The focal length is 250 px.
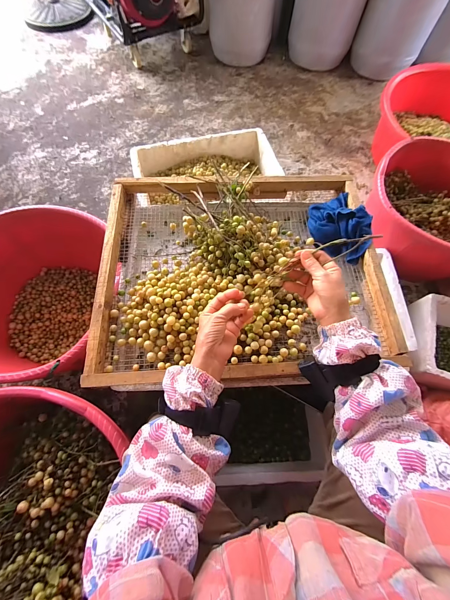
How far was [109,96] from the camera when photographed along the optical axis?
1.255 metres

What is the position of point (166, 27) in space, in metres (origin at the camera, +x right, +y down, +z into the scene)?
(-0.297, -1.376, 1.248)

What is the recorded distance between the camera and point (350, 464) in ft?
1.048

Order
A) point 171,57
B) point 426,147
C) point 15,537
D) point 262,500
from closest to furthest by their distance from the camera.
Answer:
1. point 15,537
2. point 262,500
3. point 426,147
4. point 171,57

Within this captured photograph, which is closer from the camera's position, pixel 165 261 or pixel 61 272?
pixel 165 261

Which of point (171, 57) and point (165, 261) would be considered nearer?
point (165, 261)

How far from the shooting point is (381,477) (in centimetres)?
28.6

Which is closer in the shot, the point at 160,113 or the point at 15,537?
the point at 15,537

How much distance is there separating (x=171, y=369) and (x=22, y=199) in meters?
1.140

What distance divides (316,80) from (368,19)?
0.968ft

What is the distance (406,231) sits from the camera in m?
0.711

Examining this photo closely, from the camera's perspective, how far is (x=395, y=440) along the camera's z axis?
307 millimetres

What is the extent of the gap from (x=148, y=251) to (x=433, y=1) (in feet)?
5.170

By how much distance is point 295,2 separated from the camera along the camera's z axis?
46.49 inches

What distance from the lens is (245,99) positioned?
4.120 feet

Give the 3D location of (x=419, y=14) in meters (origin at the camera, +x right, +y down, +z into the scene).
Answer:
(0.824, -1.214, 1.050)

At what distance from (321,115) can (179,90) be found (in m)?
0.740

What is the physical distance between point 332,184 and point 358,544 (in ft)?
2.166

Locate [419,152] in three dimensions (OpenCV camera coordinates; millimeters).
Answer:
(767, -580, 973)

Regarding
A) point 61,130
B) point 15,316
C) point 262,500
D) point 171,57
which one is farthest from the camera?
point 171,57

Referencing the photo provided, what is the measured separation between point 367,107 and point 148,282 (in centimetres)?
147.4

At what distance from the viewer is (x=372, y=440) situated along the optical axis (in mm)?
324

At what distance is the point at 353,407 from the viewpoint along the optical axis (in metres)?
0.329
